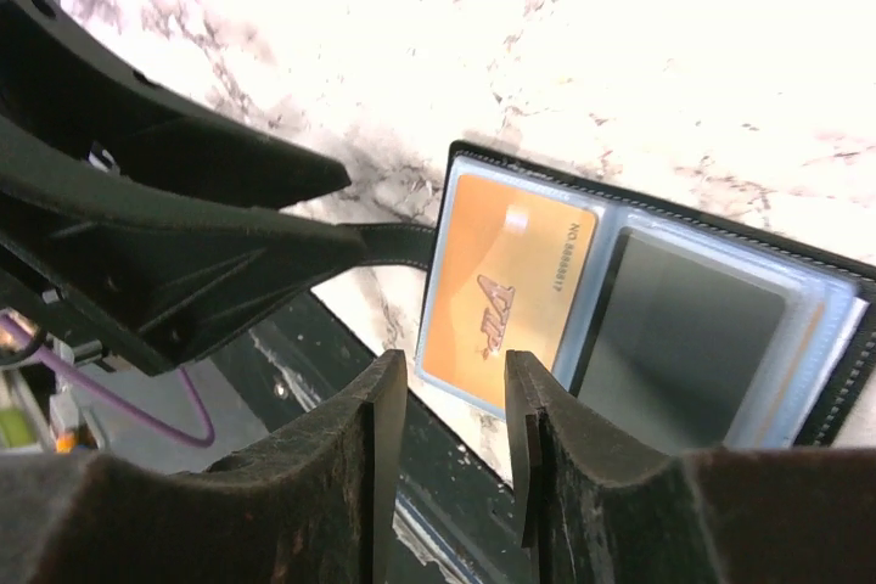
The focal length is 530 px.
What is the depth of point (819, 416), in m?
0.145
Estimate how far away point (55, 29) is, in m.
0.163
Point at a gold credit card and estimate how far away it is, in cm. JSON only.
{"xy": [517, 240], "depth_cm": 19.2}
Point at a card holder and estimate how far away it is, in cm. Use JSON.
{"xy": [707, 327], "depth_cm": 15.5}
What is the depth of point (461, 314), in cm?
21.1
